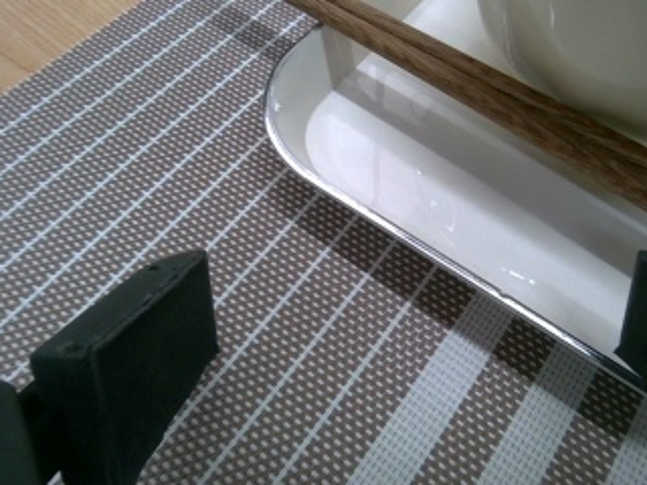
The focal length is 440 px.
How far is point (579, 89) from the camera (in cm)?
10.0
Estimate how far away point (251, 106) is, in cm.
13.6
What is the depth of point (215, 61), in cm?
14.3
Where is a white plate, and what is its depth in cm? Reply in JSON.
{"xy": [435, 203], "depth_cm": 12.1}
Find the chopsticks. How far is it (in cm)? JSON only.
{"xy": [595, 142], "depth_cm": 10.2}
